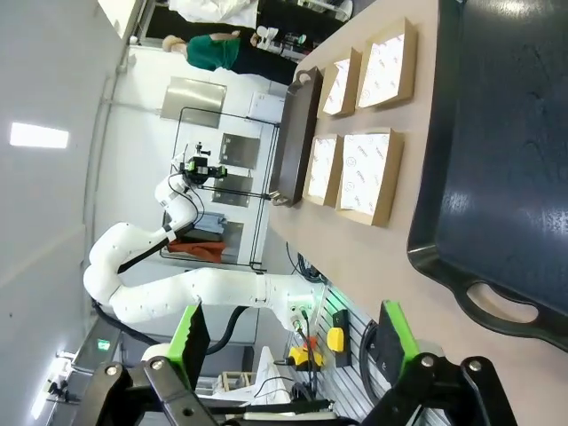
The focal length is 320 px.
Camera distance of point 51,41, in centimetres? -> 189.7 cm
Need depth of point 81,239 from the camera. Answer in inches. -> 142.5 in
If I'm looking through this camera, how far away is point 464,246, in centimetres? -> 30.8 cm
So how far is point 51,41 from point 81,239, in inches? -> 100.7 in
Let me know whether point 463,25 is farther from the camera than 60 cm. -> nope
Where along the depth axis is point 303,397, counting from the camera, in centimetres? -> 86.6 cm
